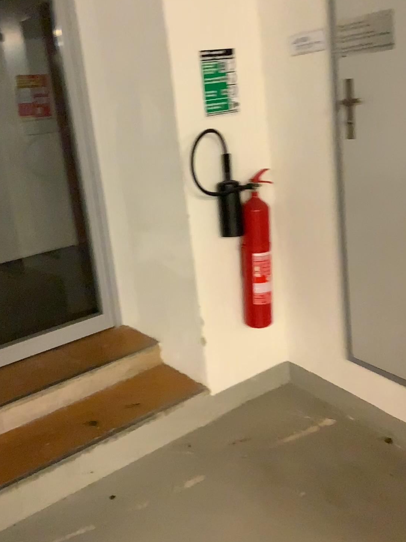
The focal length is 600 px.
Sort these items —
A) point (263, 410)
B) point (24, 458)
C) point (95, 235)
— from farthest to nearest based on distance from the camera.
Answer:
point (95, 235), point (263, 410), point (24, 458)

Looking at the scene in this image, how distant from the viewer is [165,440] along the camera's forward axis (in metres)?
2.74

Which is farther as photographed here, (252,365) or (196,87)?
(252,365)

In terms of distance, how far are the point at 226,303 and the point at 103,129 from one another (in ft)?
3.63

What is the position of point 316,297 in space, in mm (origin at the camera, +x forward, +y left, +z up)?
(2836, -533, -124)

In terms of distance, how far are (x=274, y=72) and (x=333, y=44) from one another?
41 centimetres

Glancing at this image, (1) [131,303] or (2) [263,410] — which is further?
(1) [131,303]

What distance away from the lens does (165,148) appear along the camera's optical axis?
2648 millimetres

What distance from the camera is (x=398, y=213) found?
224 cm

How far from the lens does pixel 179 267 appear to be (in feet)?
9.18

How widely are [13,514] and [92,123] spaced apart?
1.87 meters

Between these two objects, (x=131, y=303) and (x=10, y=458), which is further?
(x=131, y=303)

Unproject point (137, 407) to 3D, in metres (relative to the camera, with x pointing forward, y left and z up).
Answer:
(2.76, 0.30, -0.62)

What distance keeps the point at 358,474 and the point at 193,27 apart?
76.7 inches

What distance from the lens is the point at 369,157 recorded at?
2290mm

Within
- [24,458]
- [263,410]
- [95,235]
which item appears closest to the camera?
[24,458]

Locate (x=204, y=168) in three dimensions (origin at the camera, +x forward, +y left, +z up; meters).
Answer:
(2.66, -0.01, 0.46)

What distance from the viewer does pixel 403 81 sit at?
2058 mm

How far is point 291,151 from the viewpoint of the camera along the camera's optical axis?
272cm

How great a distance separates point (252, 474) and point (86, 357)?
1065 millimetres

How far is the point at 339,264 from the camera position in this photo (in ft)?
8.61

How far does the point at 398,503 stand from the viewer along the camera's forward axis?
224cm

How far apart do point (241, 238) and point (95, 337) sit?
1.07m
